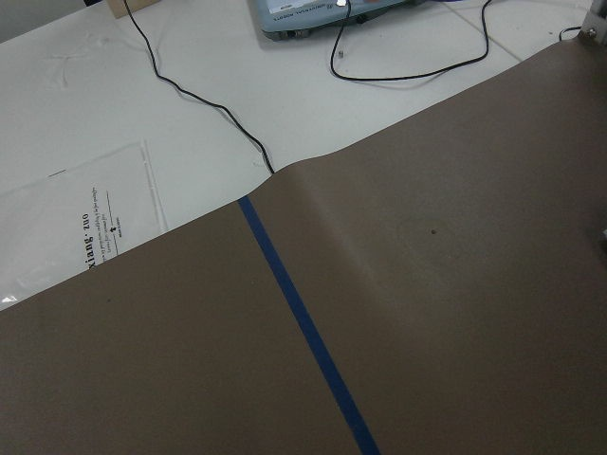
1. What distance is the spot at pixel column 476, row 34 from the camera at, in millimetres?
621 millimetres.
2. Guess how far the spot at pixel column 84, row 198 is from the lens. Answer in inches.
22.3 inches.
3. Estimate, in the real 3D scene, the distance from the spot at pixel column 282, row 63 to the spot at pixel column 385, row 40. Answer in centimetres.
15.5 centimetres.
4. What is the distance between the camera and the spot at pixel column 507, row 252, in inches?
12.7 inches.
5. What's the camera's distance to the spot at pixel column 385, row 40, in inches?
25.4 inches.
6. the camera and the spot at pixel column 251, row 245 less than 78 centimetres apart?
Yes.
